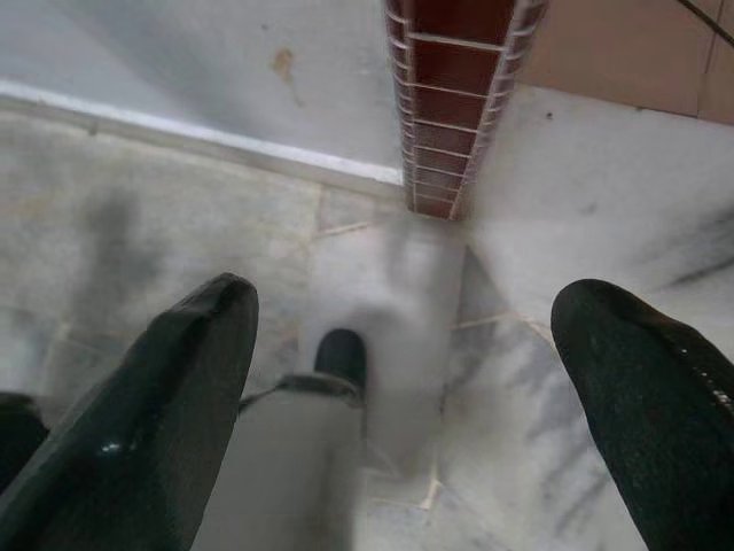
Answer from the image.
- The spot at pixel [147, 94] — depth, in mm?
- approx. 511 mm
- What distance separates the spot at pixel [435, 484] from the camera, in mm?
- approx. 620 mm
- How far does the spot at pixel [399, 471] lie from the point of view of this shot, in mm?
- approx. 625 mm
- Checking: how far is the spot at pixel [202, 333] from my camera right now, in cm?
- approx. 7.1 cm
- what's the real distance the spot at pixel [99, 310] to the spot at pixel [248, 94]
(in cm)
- approx. 44.5 cm
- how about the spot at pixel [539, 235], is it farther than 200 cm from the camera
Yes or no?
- no
